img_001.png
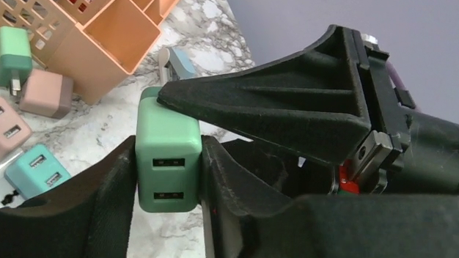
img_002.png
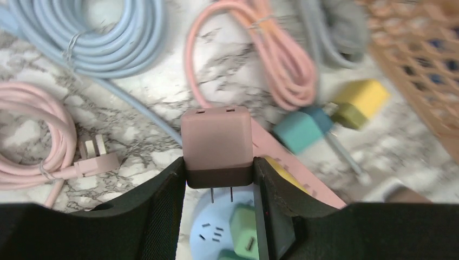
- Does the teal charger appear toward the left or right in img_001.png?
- Left.
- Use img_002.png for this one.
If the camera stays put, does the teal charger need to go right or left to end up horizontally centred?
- Left.
